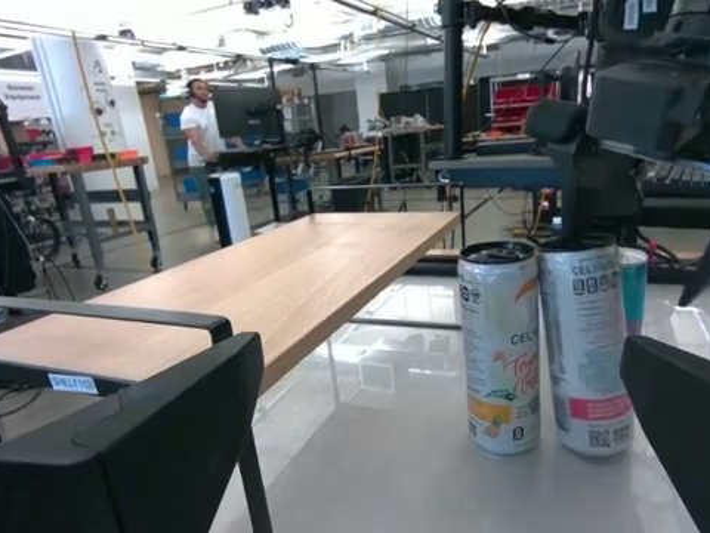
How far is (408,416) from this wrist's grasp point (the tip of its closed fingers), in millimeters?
349

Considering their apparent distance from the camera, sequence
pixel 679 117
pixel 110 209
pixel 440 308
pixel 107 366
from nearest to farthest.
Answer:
1. pixel 679 117
2. pixel 107 366
3. pixel 440 308
4. pixel 110 209

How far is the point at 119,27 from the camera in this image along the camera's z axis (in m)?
4.290

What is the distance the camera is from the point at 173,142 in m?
4.587

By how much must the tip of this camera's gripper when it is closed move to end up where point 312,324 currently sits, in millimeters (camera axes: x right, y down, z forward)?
(-44, 13, 168)

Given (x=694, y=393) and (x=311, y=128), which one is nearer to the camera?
(x=694, y=393)

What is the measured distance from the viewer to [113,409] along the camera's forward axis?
7.2 cm

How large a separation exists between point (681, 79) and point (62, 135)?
4.434 metres

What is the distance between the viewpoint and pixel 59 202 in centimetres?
349.6

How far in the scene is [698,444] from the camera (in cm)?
7.8

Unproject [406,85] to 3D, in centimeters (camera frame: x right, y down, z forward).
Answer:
(46.7, -163.4, 430.1)

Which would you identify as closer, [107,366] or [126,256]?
[107,366]

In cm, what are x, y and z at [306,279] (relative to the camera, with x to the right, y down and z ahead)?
(-3.5, 0.9, 36.2)

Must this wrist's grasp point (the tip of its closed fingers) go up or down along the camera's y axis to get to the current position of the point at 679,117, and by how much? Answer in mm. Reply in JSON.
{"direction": "up", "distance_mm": 90}

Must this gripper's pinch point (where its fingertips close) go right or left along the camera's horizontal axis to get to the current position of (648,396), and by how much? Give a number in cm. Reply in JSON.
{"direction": "right", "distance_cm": 3.9}

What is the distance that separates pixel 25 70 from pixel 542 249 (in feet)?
16.410

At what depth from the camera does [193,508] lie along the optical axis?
0.080 metres

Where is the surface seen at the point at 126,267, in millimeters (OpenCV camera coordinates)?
(-1557, 6, 3435)

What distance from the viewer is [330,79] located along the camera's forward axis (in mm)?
4419

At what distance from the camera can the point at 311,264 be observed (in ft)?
1.321

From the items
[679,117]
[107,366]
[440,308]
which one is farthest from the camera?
[440,308]

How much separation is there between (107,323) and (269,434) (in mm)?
196

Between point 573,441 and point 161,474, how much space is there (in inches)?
13.94

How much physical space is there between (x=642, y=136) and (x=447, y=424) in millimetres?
287

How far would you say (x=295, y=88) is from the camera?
4469 millimetres

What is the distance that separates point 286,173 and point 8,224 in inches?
74.34

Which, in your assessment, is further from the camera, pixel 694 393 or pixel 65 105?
pixel 65 105
